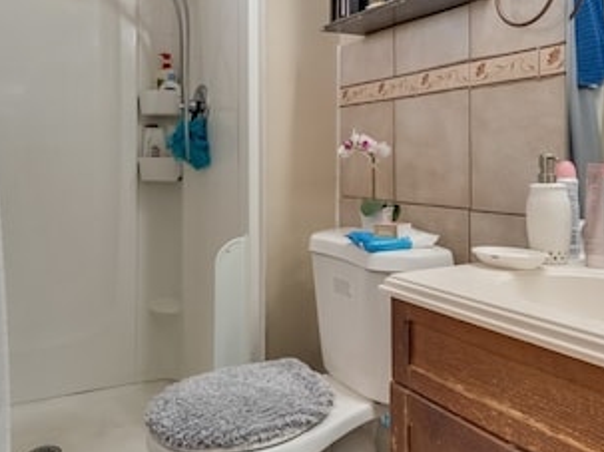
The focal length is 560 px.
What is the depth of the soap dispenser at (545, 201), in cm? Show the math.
Opposite edges: (548, 153), (548, 261)
Actual size ≈ 20.7 cm
Size in pixels = 261 - 153 = 108 px
Depth = focal length · actual size / size in pixels = 560 · 20.7 / 108 = 107.3 cm
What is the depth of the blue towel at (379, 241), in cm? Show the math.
Opposite edges: (346, 237), (411, 246)
Actual size ≈ 15.1 cm
Size in pixels = √((411 - 346)² + (246 - 237)²) = 66 px
Depth = focal length · actual size / size in pixels = 560 · 15.1 / 66 = 128.1 cm
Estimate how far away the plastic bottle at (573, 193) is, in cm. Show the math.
Opposite edges: (562, 159), (580, 255)
Actual size ≈ 19.4 cm
Size in pixels = √((580 - 562)² + (255 - 159)²) = 98 px
Depth = focal length · actual size / size in pixels = 560 · 19.4 / 98 = 110.9 cm
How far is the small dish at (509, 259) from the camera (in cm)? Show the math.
Opposite edges: (472, 256), (547, 260)
Actual size ≈ 13.8 cm
Size in pixels = √((547 - 472)² + (260 - 256)²) = 75 px
Depth = focal length · actual size / size in pixels = 560 · 13.8 / 75 = 103.0 cm
